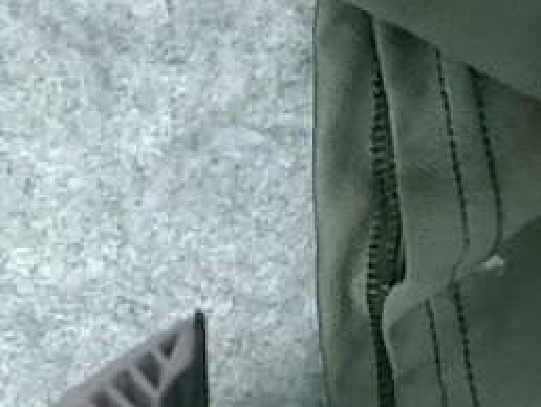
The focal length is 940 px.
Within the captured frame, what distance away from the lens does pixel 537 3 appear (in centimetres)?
15.1

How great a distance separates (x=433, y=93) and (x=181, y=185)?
51 mm

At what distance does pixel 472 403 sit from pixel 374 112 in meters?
0.06

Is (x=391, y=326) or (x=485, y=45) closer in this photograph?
(x=485, y=45)

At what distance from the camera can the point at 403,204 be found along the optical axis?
0.568 feet

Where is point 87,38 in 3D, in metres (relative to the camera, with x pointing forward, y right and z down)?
(0.169, -0.033, -0.029)

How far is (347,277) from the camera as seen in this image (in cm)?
18.8

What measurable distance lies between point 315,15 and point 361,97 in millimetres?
17

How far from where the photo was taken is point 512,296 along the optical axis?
0.584 feet

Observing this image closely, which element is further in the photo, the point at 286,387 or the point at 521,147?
the point at 286,387

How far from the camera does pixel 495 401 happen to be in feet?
0.59

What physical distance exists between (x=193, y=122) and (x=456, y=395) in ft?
0.24

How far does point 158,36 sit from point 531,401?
0.313 feet

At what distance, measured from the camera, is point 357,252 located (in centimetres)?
18.5

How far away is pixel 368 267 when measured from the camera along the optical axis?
18.6cm

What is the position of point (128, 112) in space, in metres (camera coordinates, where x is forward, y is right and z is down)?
(0.176, -0.026, -0.017)

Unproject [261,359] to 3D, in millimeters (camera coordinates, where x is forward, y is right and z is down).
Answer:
(202, -2, 33)

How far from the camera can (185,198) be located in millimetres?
184

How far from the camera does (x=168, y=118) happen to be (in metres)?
0.18

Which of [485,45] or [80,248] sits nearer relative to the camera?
[485,45]
